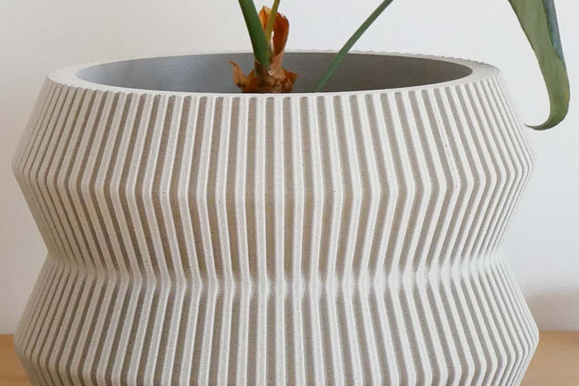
In this photo, of point (x=473, y=37) and point (x=166, y=194), the more distant one is point (x=473, y=37).
Along the camera's viewing axis, the off-white planter at (x=273, y=264) is 91.3 centimeters out.
Measured from the camera, the potted plant is 90.9 centimeters away.
